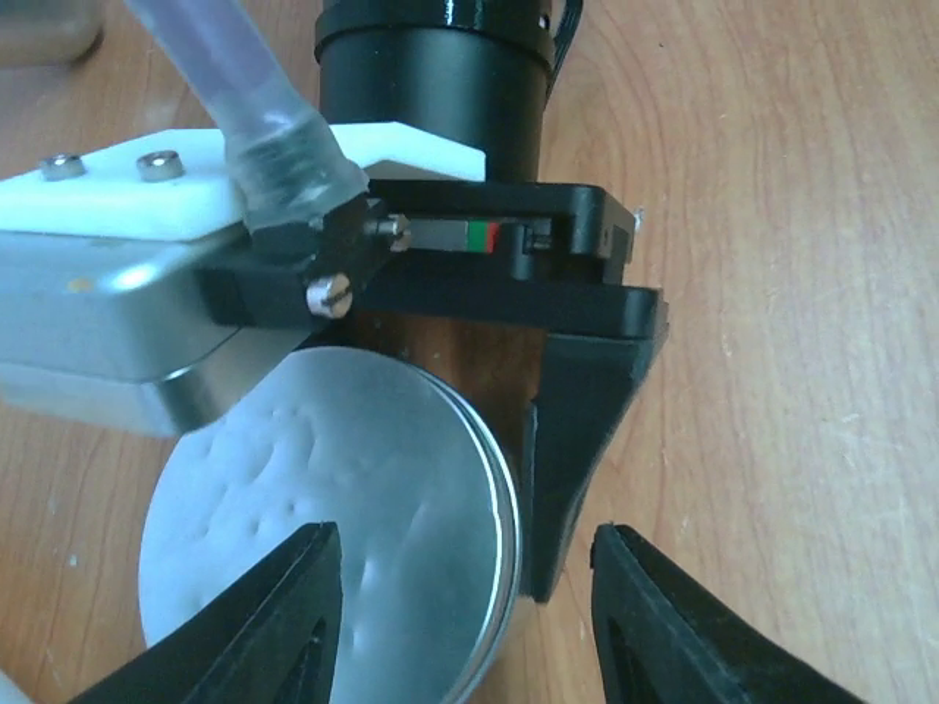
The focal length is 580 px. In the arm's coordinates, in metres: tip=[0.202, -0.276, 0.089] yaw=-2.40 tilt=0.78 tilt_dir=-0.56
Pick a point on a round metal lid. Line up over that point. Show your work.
Round metal lid: at (349, 439)
Where the gripper would land: (485, 559)
Offset right in the picture ≈ -0.029 m
Offset up in the picture ≈ 0.024 m
Picture right, in the arm's axes = (cos(yaw), sin(yaw)) = (cos(-2.40), sin(-2.40)) = (-0.737, -0.675)
Picture up, in the arm's axes = (-sin(yaw), cos(yaw)) = (0.675, -0.737)
Move = offset right * picture right + offset up * picture up = -0.029 * (-0.737, -0.675) + 0.024 * (0.675, -0.737) = (0.038, 0.002) m
New position = tip + move = (0.202, -0.276) + (0.038, 0.002) = (0.240, -0.274) m
Length of the move = sqrt(0.038^2 + 0.002^2) = 0.038 m
Already lined up (within 0.02 m)? 0.038 >= 0.02, so no
